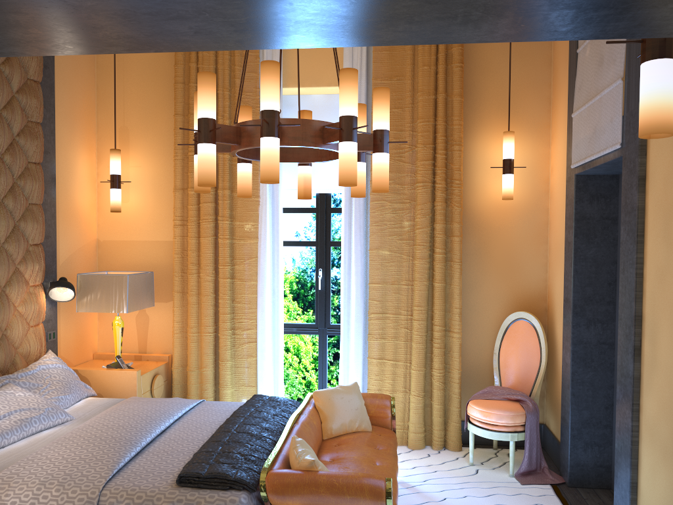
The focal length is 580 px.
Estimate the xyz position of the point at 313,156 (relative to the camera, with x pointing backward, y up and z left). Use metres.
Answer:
(-3.34, 0.62, 0.13)

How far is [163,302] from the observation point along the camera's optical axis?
203 inches

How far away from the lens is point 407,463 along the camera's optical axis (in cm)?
443

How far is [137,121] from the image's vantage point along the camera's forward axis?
513cm

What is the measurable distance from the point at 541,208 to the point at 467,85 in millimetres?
1179

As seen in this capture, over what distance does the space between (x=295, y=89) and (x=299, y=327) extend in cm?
210

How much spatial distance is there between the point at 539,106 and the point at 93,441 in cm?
405

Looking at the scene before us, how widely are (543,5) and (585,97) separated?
9.84 ft

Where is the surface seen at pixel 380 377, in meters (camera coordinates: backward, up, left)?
(-4.84, -0.94, -0.37)

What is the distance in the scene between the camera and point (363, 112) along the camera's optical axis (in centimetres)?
334

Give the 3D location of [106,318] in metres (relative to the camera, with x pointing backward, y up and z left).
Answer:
(-5.23, -0.48, 2.06)

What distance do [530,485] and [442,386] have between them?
38.9 inches

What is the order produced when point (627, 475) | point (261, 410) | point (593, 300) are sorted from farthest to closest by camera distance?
point (593, 300)
point (261, 410)
point (627, 475)

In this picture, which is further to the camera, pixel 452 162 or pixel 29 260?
pixel 452 162

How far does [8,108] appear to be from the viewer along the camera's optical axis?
3.89 m

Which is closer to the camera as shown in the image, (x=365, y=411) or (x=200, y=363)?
(x=365, y=411)

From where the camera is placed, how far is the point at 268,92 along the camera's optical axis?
2556mm

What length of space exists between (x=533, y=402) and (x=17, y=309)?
12.3 feet

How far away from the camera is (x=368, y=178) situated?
16.0 feet

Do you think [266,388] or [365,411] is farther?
[266,388]

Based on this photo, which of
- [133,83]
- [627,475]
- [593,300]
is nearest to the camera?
[627,475]

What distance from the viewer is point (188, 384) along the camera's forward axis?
494 cm

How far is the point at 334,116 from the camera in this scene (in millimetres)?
5155
